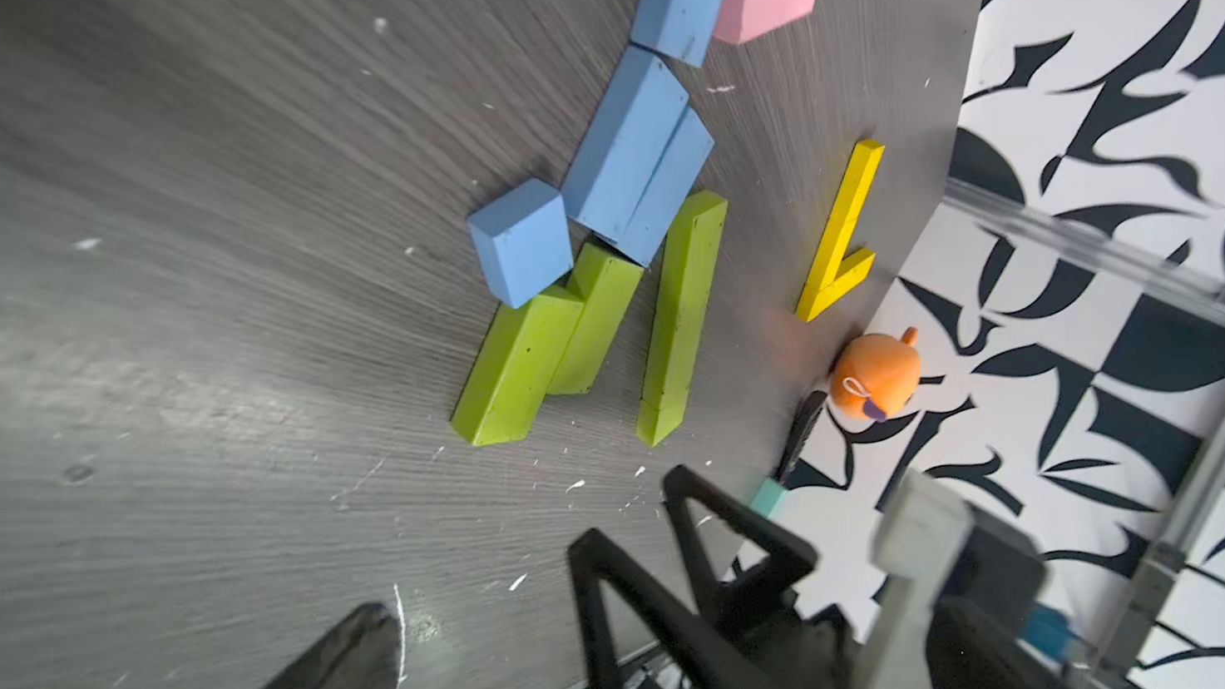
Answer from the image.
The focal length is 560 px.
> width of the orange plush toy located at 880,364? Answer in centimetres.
11.1 centimetres
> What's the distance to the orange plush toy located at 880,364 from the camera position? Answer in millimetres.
722 millimetres
